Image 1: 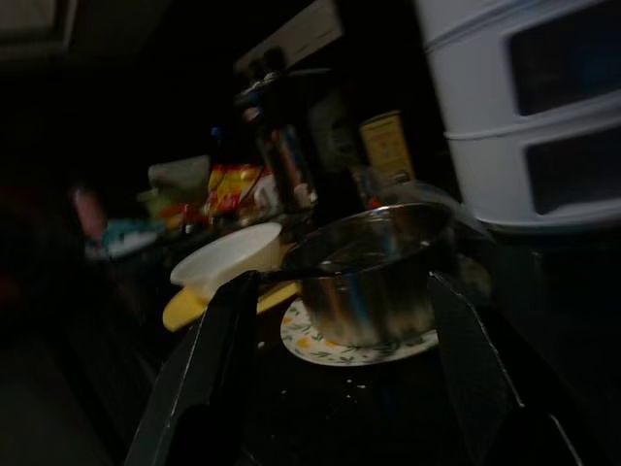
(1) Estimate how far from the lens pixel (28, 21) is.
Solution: 87.4 centimeters
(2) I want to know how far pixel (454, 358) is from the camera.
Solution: 8.9 centimeters
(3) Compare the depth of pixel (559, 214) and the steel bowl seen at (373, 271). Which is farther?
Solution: pixel (559, 214)
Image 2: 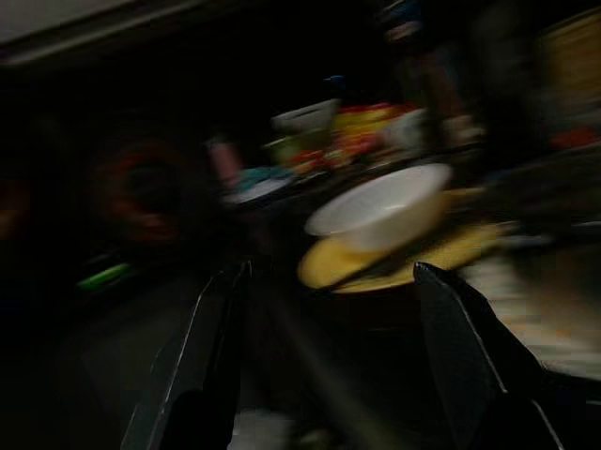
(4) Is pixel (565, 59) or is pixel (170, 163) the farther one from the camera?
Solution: pixel (170, 163)
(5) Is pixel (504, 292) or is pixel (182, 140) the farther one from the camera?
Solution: pixel (182, 140)
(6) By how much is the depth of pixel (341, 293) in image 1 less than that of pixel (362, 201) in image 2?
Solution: 17.5 centimeters
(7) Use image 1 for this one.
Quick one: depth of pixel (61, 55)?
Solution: 103.3 centimeters
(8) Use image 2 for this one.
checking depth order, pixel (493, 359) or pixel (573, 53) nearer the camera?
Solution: pixel (493, 359)
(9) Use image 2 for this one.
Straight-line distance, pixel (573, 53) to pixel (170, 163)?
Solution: 82.0 centimeters
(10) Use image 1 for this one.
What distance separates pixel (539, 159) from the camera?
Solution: 37.7 centimeters
